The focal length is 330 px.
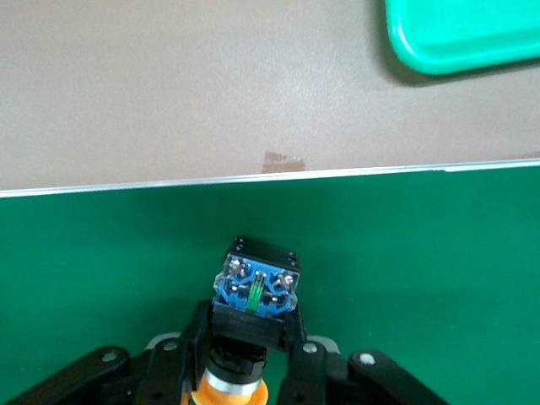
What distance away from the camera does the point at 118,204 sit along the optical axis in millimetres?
166

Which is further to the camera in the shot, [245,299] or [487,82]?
[487,82]

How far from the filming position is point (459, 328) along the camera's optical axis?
0.570 ft

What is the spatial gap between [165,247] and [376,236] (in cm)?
10.9

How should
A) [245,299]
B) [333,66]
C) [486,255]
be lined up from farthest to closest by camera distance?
1. [333,66]
2. [486,255]
3. [245,299]

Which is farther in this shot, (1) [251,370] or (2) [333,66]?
(2) [333,66]

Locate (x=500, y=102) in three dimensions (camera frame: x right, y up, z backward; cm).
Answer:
(15.7, 7.0, -22.2)

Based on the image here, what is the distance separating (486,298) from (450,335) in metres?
0.027

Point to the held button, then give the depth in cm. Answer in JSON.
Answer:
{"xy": [254, 291], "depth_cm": 14.2}

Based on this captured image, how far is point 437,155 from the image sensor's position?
0.229 metres

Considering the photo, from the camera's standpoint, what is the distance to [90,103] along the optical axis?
22.7 centimetres

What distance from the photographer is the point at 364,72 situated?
22.0 cm

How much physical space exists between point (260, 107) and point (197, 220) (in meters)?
0.100

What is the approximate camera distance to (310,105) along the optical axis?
224 mm

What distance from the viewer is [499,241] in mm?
166

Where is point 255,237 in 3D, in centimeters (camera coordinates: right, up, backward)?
(-0.9, -1.7, -16.8)

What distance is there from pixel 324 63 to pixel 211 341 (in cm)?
18.4

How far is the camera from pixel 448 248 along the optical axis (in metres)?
0.167
